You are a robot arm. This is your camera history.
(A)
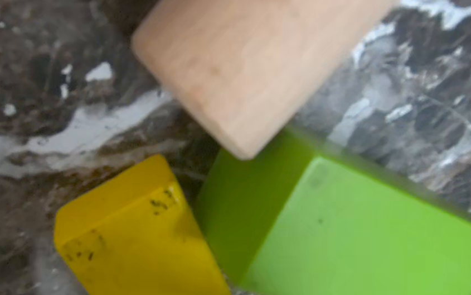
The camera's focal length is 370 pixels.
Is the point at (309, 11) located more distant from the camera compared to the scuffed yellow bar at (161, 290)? no
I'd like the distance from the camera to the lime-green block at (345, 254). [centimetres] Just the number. 8.1
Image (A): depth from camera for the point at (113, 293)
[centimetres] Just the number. 8.2
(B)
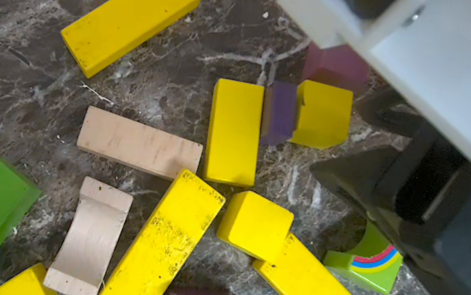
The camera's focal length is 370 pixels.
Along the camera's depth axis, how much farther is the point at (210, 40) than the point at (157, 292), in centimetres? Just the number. 5.3
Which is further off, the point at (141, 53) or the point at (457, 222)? point at (141, 53)
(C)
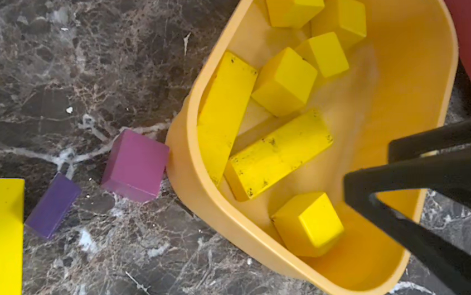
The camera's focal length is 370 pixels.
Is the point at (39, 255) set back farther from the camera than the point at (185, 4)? no
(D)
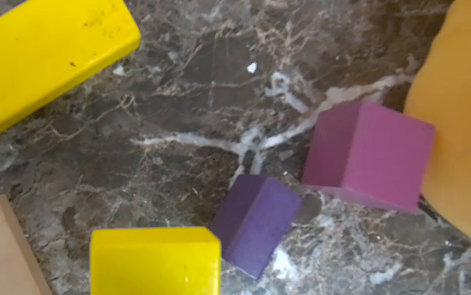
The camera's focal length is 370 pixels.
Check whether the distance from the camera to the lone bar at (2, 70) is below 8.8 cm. no
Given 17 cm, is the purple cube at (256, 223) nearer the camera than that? yes
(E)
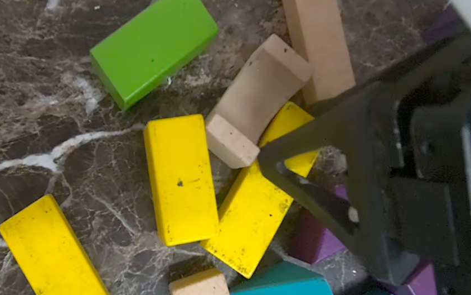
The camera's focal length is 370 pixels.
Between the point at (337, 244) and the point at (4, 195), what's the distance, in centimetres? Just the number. 17.6
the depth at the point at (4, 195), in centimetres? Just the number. 17.9
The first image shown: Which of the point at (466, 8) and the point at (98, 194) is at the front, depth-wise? point at (98, 194)
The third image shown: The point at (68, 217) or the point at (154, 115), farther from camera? point at (154, 115)
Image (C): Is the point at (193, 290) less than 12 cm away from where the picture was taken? no
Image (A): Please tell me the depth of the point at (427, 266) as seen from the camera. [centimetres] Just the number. 9.1
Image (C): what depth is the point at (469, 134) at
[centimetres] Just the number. 20.7
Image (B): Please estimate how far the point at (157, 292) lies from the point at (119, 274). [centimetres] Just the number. 2.4
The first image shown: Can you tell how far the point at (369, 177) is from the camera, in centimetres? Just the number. 7.6
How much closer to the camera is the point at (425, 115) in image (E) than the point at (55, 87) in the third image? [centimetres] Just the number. 10.1
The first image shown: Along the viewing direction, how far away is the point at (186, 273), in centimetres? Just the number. 8.8
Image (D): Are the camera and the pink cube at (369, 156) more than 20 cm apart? no
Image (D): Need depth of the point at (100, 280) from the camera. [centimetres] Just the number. 7.8
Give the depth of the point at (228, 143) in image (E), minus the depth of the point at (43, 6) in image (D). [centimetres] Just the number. 7.2
